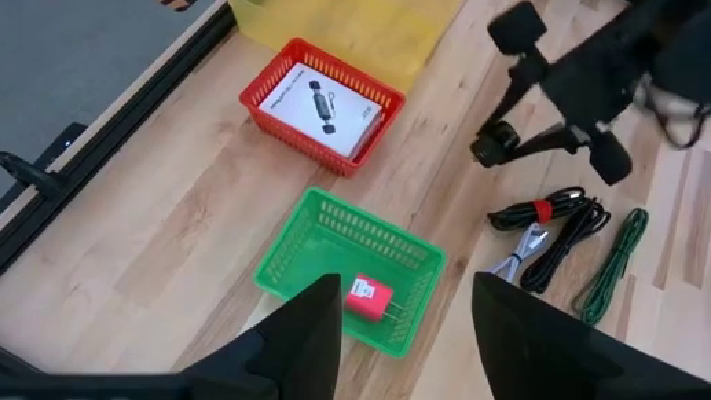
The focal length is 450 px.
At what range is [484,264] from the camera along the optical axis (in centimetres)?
49.1

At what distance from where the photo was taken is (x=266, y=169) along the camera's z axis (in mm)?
512

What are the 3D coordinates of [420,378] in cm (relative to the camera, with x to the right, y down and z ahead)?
(6.4, 17.7, 43.1)

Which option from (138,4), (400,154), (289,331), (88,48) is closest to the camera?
(289,331)

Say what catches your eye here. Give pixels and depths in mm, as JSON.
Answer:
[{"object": "white printed card", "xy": [323, 103], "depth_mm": 515}]

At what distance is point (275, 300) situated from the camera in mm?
449

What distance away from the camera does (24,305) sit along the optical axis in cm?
42.0

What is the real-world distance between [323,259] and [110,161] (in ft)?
0.841

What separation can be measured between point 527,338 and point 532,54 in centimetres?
38.7

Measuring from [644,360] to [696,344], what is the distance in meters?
0.555

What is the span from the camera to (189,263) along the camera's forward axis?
456 millimetres

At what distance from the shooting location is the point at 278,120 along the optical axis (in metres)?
0.486

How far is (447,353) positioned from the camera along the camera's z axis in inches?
17.49

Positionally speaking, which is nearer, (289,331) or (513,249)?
(289,331)

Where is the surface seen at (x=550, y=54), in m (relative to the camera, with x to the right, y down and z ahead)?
(0.287, -0.214, 0.649)

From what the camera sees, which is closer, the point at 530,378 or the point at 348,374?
the point at 530,378

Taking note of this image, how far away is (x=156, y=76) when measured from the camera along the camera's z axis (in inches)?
20.95

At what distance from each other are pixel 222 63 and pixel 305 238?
25.9 cm
